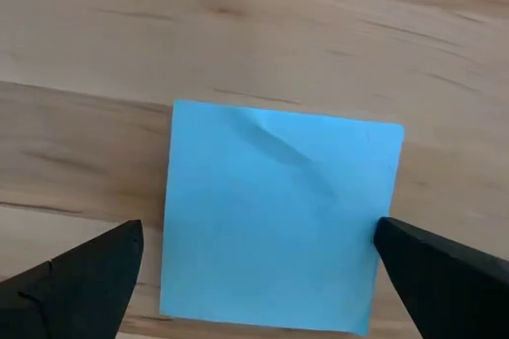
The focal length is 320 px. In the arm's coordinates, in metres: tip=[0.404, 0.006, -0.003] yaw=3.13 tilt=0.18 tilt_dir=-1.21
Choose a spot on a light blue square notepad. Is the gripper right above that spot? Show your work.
Light blue square notepad: pixel (282, 175)
Going straight down, the gripper lands at: (265, 233)
Offset right in the image ≈ 0.005 m
Offset up in the image ≈ 0.020 m
Image right, in the arm's axes = (cos(yaw), sin(yaw)) = (cos(3.13), sin(3.13)) = (-1.000, 0.012)
Image up, in the arm's axes = (-sin(yaw), cos(yaw)) = (-0.012, -1.000)
Move = offset right × image right + offset up × image up = 0.005 × (-1.000, 0.012) + 0.020 × (-0.012, -1.000) = (-0.005, -0.020) m
Goal = tip + move = (0.404, 0.006) + (-0.005, -0.020) = (0.399, -0.014) m
Length of the move = √((-0.005)² + (-0.020)²) = 0.021 m
Lined up (within 0.02 m)? 0.021 ≥ 0.02, so no
